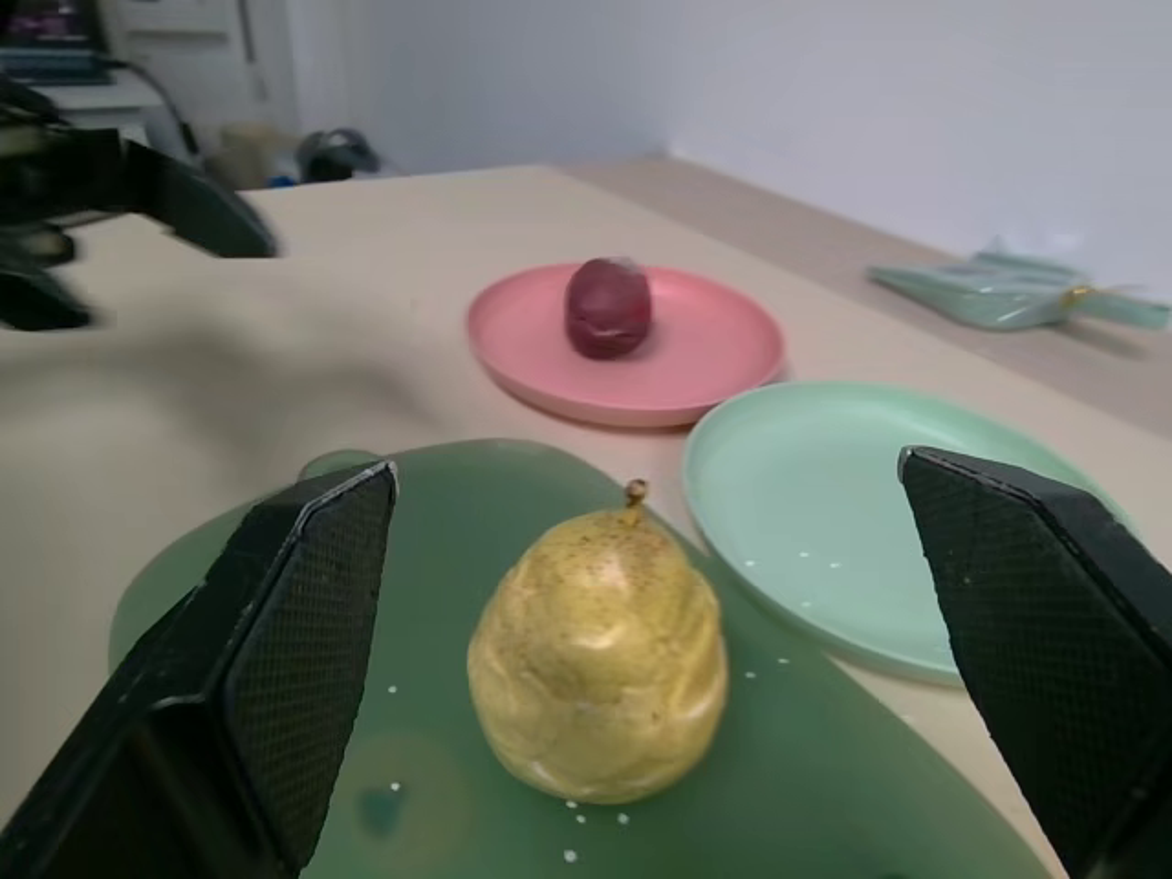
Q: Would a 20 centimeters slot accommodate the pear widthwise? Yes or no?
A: Yes.
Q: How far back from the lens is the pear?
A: 17.8 centimeters.
